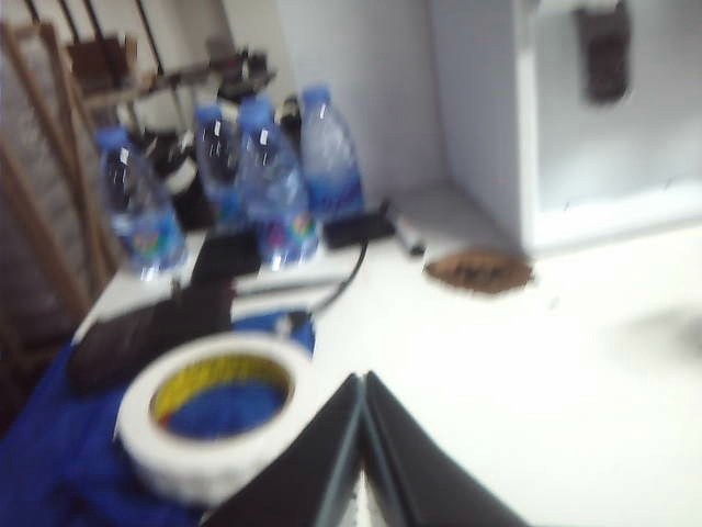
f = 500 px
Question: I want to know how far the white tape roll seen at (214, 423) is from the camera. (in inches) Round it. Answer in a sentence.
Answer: The white tape roll seen at (214, 423) sits 12 inches from the camera.

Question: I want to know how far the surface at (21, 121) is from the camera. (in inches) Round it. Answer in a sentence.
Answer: The surface at (21, 121) sits 71 inches from the camera.

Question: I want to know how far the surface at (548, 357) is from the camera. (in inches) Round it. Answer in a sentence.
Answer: The surface at (548, 357) sits 14 inches from the camera.

